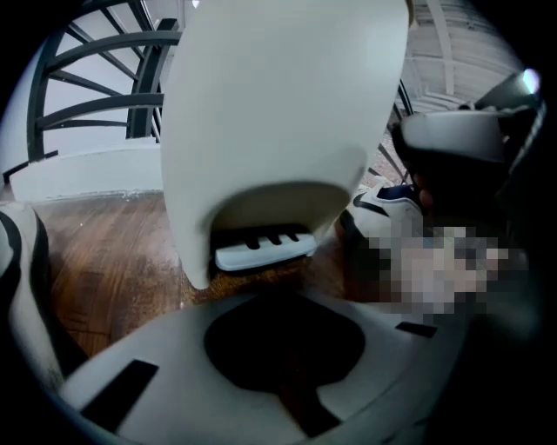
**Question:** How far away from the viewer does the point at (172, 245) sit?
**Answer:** I'd say 0.156 m.

